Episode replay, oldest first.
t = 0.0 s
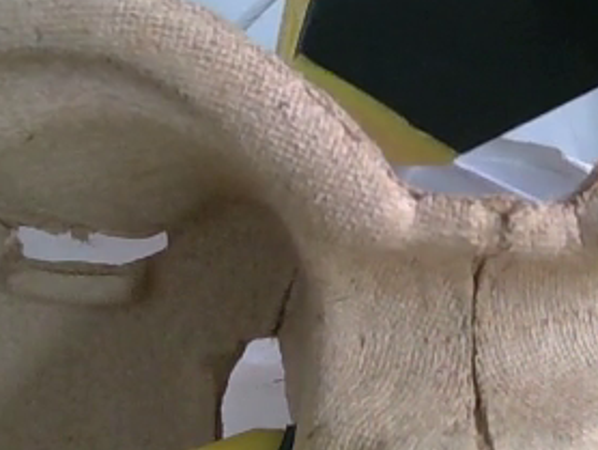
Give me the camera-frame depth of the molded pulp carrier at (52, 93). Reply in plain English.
The estimated depth of the molded pulp carrier at (52, 93) from the camera is 77 mm.

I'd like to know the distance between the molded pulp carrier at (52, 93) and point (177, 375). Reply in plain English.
The segment joining the molded pulp carrier at (52, 93) and point (177, 375) has a length of 44 mm.

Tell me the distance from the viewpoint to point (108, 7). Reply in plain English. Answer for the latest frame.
The z-distance from the camera to point (108, 7) is 69 mm.

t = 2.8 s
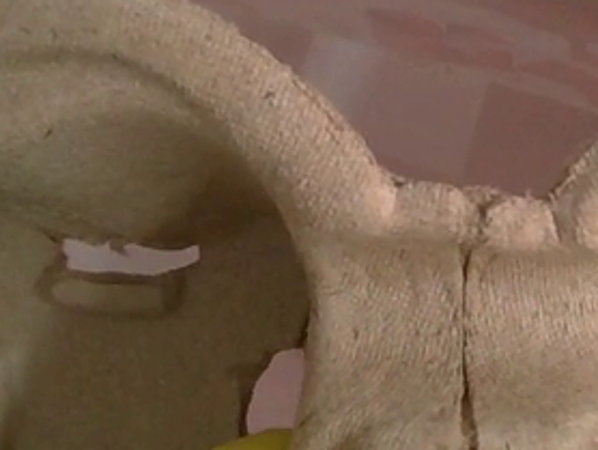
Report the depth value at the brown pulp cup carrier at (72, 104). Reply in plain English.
From the look of it, the brown pulp cup carrier at (72, 104) is 78 mm from the camera.

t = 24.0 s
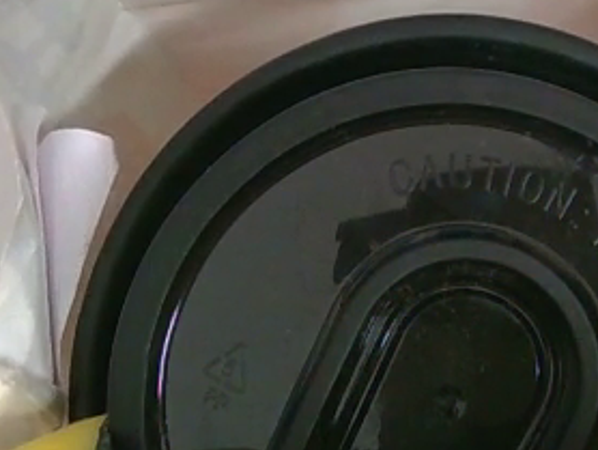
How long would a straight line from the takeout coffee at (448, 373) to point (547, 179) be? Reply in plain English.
From the takeout coffee at (448, 373) to point (547, 179) it is 23 mm.

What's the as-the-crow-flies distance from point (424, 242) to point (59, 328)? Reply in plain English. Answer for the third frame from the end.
The distance of point (424, 242) from point (59, 328) is about 59 mm.

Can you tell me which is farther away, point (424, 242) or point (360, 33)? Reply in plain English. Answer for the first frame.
Comparing how far point (424, 242) and point (360, 33) are from the camera, the farther is point (360, 33).

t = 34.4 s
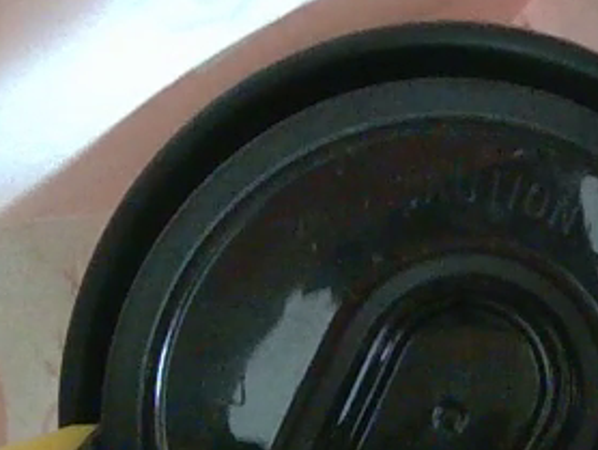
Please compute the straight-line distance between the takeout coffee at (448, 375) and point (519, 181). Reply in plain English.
In the real scene, the takeout coffee at (448, 375) and point (519, 181) are separated by 23 mm, point to point.

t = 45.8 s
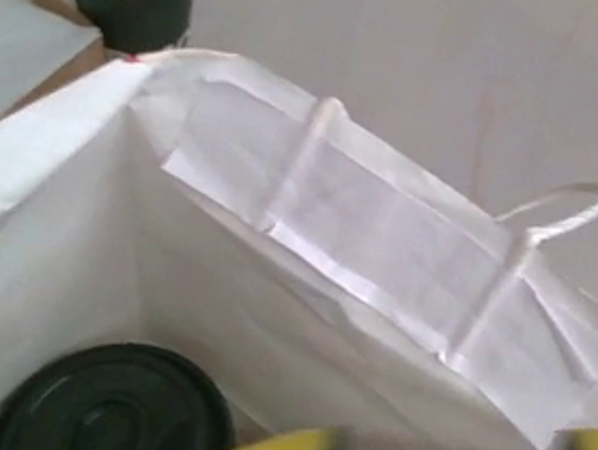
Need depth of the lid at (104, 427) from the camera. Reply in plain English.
In this image, the depth of the lid at (104, 427) is roughly 328 mm.

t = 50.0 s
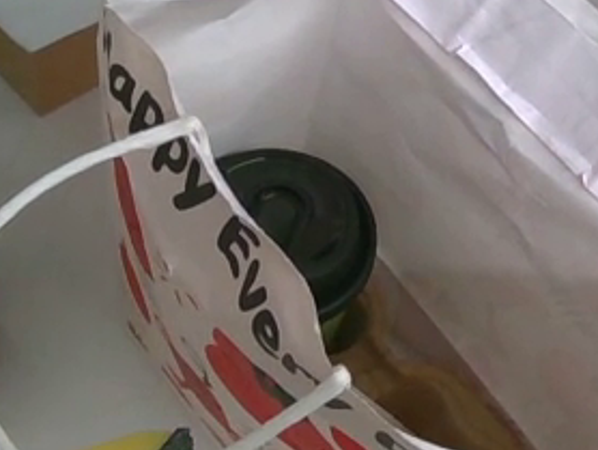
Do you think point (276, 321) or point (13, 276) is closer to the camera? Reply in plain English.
Looking at point (276, 321) and point (13, 276), the camera sits closer to point (276, 321).

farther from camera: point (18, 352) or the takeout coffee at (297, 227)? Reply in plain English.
Depth comparison of point (18, 352) and the takeout coffee at (297, 227): the farther is point (18, 352).

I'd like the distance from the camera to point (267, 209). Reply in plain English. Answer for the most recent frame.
Seen from the camera, point (267, 209) lies at a depth of 366 mm.

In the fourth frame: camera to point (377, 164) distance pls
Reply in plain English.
From the lens, point (377, 164) is about 98 mm away.

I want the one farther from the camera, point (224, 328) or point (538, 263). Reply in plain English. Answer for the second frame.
Of point (224, 328) and point (538, 263), the one farther from the camera is point (224, 328).

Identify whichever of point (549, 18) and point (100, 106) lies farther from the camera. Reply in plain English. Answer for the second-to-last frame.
Ranking point (549, 18) and point (100, 106) by depth, the farther comes out as point (549, 18).

